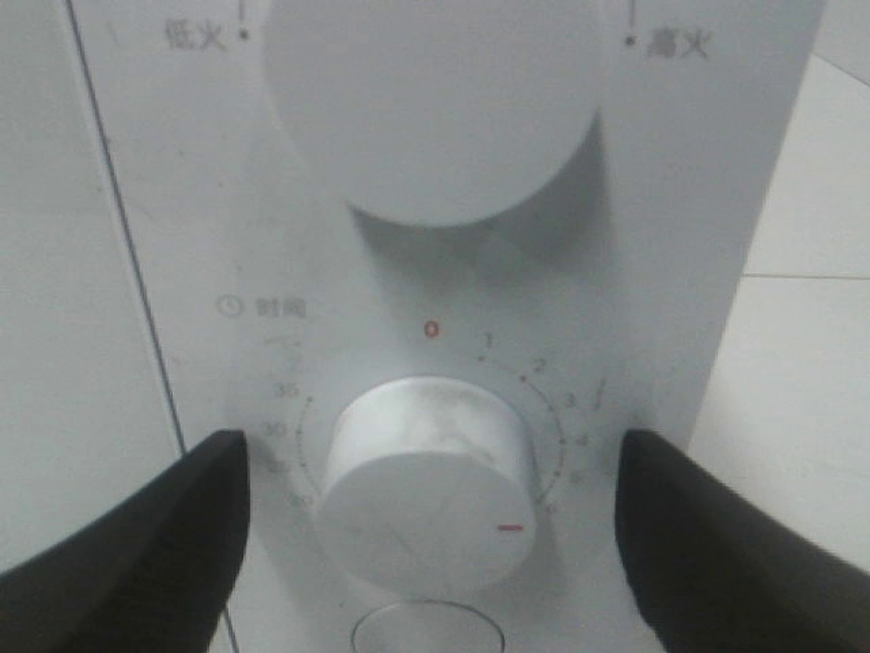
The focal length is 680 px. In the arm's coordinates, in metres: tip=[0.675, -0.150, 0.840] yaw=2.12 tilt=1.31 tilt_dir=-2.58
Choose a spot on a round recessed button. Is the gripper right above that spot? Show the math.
Round recessed button: at (415, 626)
Spot straight below the gripper: (436, 476)
Error right in the image ~ -0.005 m
Error up in the image ~ 0.003 m
Image right, in the arm's axes = (cos(yaw), sin(yaw)) = (cos(2.12), sin(2.12)) = (-0.522, 0.853)
Image up, in the arm's axes = (-sin(yaw), cos(yaw)) = (-0.853, -0.522)
Move = error right * image right + error up * image up = -0.005 * (-0.522, 0.853) + 0.003 * (-0.853, -0.522) = (0.000, -0.006) m
Goal = tip + move = (0.675, -0.150) + (0.000, -0.006) = (0.675, -0.156) m
Length of the move = sqrt(0.000**2 + (-0.006)**2) = 0.006 m
Lined up (within 0.02 m)? 0.006 < 0.02, so yes
